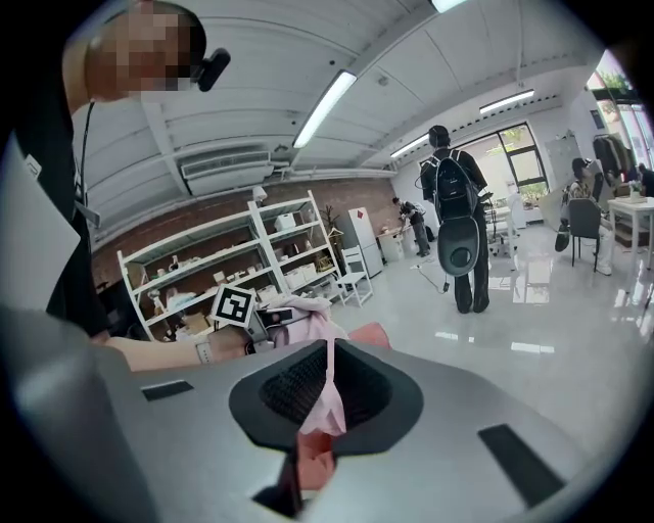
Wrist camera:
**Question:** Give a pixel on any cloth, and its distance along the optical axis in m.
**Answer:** 307,327, 0.29m

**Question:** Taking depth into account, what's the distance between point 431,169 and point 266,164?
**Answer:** 2.90m.

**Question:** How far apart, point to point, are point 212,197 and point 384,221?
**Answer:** 5.62m.

